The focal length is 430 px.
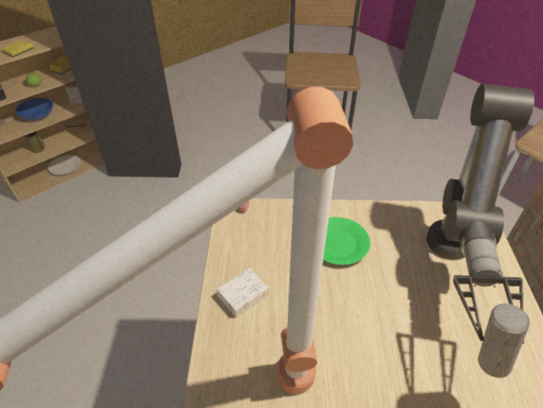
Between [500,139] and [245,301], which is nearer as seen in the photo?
[500,139]

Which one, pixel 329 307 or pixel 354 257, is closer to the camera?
pixel 329 307

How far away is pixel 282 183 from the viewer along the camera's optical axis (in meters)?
2.574

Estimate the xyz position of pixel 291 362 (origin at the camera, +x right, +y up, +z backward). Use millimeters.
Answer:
(34, -269, -737)

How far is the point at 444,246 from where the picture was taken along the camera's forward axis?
1032 mm

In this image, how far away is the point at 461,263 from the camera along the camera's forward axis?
1.040 m

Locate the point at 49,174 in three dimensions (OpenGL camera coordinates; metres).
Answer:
(-1.312, 0.173, -2.609)

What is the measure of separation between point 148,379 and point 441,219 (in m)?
1.312

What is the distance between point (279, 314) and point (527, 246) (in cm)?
75.8

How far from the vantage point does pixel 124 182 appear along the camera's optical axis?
2.574 metres

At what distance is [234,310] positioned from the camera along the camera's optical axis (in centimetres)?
92.3

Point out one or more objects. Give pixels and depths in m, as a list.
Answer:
- plate (345, 241): 1.083 m
- can (502, 340): 0.637 m
- box (243, 292): 0.948 m

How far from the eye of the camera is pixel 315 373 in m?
0.819

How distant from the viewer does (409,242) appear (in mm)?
1087

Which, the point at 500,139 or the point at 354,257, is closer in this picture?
the point at 500,139

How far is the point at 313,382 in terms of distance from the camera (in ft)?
2.721

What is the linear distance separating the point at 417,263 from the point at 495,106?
406 mm

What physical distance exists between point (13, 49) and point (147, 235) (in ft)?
6.850
